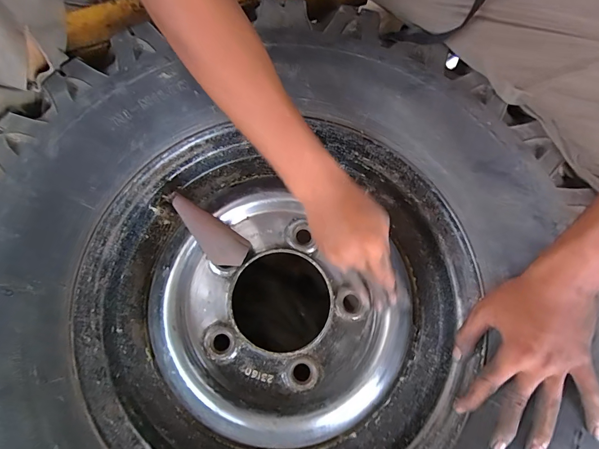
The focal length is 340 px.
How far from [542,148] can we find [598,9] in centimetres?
13.7

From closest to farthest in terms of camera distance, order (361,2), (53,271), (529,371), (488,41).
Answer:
(529,371)
(53,271)
(488,41)
(361,2)

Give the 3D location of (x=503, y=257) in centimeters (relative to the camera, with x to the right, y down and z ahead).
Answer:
(22.3, 3.7, 37.8)

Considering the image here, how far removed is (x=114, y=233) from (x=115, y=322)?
0.10 m

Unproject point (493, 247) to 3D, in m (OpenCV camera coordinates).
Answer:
(0.216, 0.026, 0.384)

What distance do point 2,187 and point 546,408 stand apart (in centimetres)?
58.6

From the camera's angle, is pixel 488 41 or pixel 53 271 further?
pixel 488 41

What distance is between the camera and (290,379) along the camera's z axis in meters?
0.37

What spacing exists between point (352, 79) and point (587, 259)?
297 mm

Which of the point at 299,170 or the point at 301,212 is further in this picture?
the point at 301,212

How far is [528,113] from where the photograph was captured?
0.43 m

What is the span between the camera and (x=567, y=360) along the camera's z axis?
0.31 metres

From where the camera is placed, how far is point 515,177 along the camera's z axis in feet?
1.26

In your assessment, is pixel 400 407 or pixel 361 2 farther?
pixel 361 2

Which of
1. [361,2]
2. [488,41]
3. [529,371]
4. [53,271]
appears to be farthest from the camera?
[361,2]

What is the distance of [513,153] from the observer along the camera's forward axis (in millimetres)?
392

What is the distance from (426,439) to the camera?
345 millimetres

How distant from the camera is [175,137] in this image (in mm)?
403

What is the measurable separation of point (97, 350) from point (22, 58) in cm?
32.7

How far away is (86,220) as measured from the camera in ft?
1.22

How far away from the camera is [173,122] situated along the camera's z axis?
398mm

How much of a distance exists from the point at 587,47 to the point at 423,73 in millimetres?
153

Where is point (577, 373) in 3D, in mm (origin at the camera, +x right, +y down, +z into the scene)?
(257, 139, 320)
